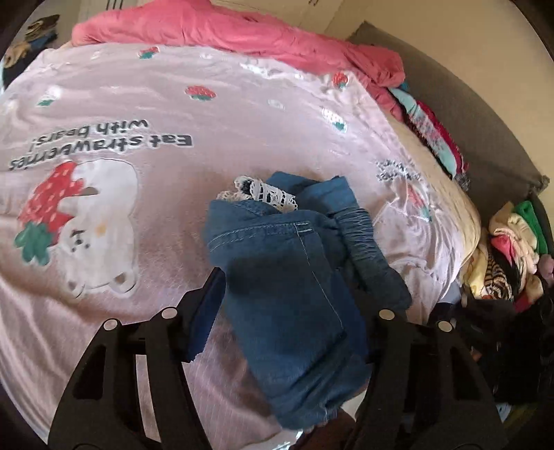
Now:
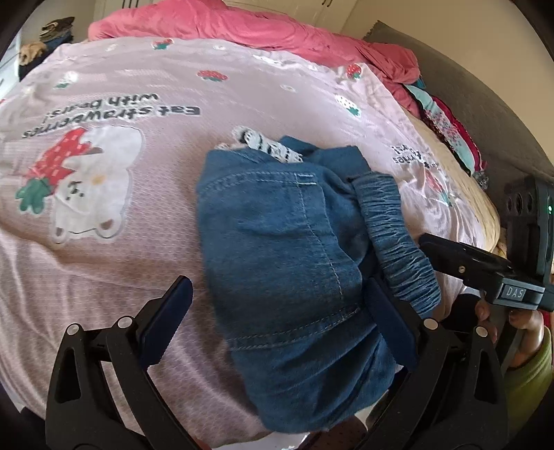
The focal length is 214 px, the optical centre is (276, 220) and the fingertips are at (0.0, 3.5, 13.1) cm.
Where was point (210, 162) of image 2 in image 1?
[215, 213]
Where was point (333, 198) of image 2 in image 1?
[325, 239]
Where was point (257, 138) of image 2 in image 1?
[259, 188]
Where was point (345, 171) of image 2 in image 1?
[333, 207]
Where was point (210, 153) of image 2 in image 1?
[213, 202]
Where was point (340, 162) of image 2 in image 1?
[329, 198]
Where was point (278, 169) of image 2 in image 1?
[280, 221]
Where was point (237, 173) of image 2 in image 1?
[244, 228]
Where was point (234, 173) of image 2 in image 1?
[242, 228]
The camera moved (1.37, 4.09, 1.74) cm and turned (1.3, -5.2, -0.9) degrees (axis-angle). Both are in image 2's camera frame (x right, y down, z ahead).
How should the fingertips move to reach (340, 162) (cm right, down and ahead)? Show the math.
In image 1: (329, 198)
Lens distortion: too large to triangulate
Depth ≈ 20.4 cm
Right of the camera ≈ 6.6 cm
Down from the camera ≈ -5.9 cm
Offset = (right, down, depth) - fingertips = (6.6, -5.9, 20.4) - (0.0, 3.5, 13.1) = (6.6, -9.4, 7.3) cm
Is that point where the fingertips would close? no
